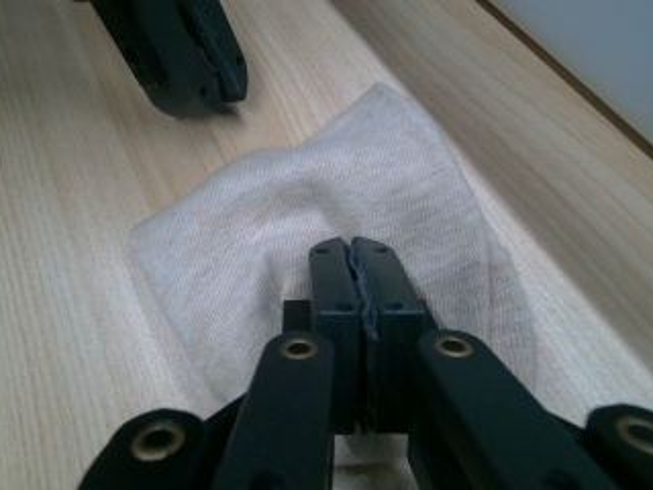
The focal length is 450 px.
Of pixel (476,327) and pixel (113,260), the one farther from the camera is pixel (113,260).
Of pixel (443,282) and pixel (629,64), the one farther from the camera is pixel (629,64).
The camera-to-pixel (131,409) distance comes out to 11 centimetres.
